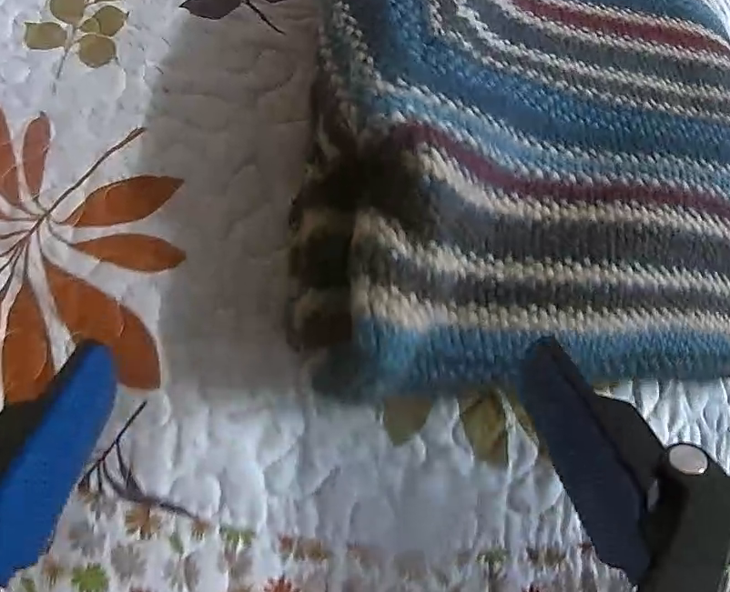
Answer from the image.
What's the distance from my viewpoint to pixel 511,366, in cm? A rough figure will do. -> 19 cm
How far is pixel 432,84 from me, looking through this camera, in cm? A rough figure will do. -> 17 cm
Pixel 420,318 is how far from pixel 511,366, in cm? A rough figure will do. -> 4 cm
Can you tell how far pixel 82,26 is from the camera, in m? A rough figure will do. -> 0.23 m
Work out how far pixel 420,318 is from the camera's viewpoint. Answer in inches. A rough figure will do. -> 6 in
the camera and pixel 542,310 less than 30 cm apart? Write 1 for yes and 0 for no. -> 1
